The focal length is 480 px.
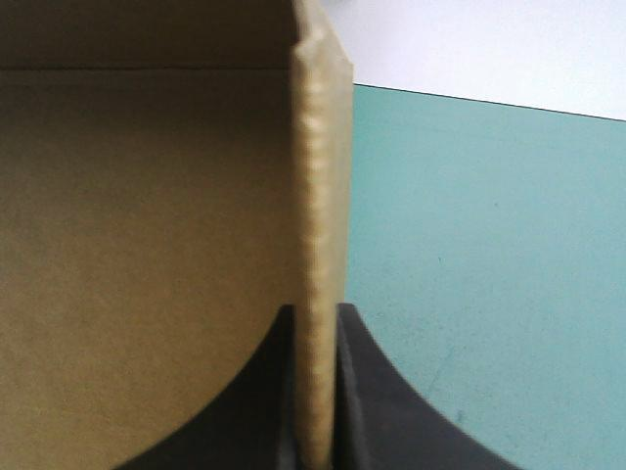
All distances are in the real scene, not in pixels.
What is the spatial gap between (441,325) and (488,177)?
17.7cm

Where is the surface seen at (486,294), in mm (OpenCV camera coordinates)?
(167, 78, 465)

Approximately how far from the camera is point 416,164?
21.63 inches

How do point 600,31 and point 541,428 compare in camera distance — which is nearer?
point 541,428

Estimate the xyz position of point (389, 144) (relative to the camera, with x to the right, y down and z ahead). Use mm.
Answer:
(92, -80, 569)

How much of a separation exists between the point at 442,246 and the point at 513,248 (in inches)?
2.66

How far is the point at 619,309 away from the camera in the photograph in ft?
1.451

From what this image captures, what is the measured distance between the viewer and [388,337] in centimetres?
45.6

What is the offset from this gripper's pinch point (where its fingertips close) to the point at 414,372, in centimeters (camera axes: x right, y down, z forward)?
(9.1, 11.2, 31.5)

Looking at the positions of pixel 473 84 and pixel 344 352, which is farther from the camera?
pixel 473 84

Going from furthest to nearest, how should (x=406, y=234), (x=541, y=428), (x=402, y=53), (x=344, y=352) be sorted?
1. (x=402, y=53)
2. (x=406, y=234)
3. (x=541, y=428)
4. (x=344, y=352)

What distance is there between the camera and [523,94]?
57.8 cm

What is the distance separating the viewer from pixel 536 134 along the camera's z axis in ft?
1.803

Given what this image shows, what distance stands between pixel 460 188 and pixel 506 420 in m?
0.233

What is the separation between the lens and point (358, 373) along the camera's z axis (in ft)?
0.283

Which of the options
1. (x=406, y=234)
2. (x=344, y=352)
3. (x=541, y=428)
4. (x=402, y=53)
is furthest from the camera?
(x=402, y=53)

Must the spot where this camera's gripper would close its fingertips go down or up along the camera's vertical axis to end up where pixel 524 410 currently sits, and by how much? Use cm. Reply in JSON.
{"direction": "down", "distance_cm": 13.5}

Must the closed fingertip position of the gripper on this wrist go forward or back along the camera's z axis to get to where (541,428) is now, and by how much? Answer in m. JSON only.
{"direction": "forward", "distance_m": 0.280}

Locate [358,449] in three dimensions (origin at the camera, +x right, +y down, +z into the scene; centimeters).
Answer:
(0.6, 3.2, 6.5)

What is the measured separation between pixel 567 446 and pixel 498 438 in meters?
0.054

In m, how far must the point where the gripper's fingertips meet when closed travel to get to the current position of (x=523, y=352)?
0.376

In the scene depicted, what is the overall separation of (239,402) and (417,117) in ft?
1.785

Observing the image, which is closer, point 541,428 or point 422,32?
point 541,428

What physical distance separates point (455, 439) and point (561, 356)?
42.3 centimetres

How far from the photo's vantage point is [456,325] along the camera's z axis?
0.454 metres

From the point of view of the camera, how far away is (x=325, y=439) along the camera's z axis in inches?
3.51

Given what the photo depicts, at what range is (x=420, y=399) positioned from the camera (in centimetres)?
7.8
